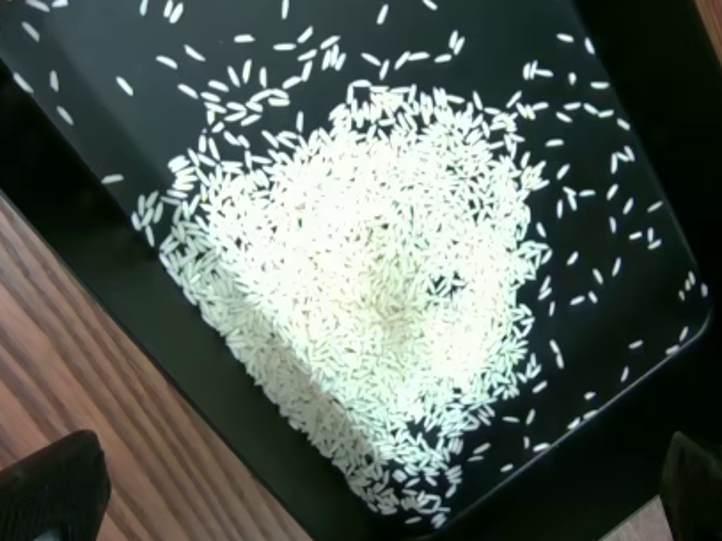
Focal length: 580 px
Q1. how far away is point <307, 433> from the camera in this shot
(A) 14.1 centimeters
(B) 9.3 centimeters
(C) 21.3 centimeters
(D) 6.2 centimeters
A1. (C)

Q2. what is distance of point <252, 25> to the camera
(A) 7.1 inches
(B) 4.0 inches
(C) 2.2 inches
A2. (A)

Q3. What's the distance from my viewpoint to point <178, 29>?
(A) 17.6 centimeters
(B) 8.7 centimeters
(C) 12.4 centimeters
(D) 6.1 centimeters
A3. (A)

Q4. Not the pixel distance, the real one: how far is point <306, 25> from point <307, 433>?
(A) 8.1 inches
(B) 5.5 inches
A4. (B)

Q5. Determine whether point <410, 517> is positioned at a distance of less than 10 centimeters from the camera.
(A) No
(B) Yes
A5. (A)

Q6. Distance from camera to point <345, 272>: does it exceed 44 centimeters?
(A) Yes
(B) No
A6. (B)

